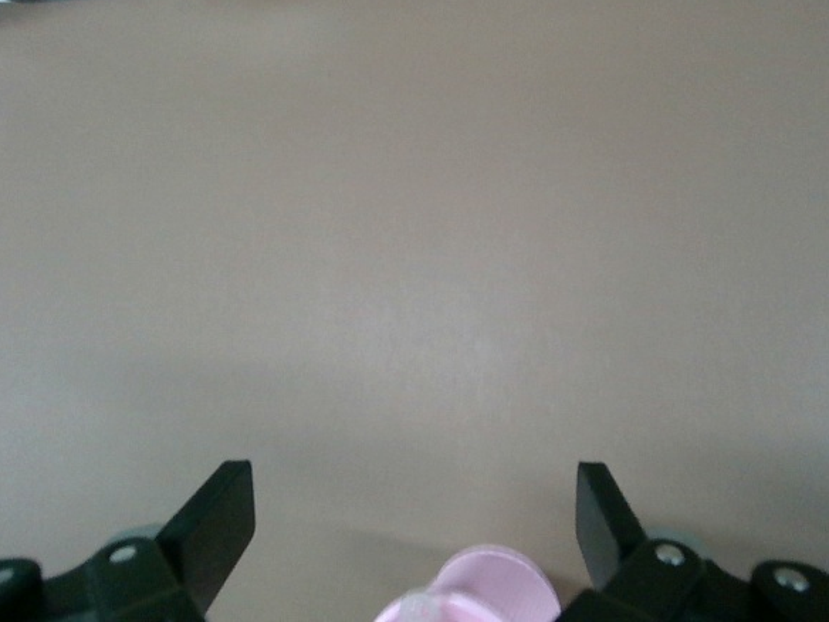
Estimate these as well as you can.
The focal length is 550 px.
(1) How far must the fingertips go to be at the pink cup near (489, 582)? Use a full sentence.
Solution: Right now, the pink cup near (489, 582) is 149 mm from the gripper tips.
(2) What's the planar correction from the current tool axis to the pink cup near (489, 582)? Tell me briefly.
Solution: Shift 30 mm to the right and 99 mm down.
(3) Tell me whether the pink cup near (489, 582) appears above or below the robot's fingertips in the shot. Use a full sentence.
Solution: The pink cup near (489, 582) appears below the robot's fingertips in the shot.
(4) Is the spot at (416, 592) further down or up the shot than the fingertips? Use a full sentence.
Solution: In the shot, the spot at (416, 592) appears further down.
